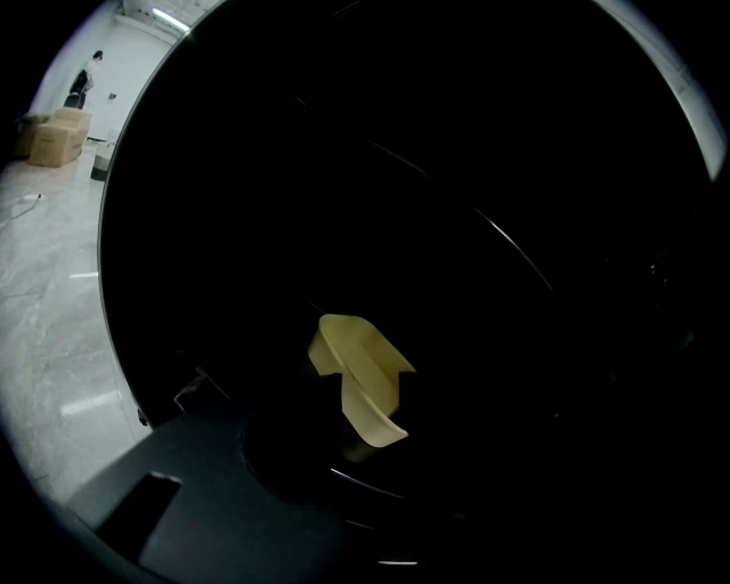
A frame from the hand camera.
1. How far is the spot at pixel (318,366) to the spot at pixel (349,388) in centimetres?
4.7
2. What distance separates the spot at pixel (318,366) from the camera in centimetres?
17.6
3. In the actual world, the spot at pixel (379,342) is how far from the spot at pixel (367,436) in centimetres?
13.0
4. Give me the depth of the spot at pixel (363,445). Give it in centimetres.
13.8
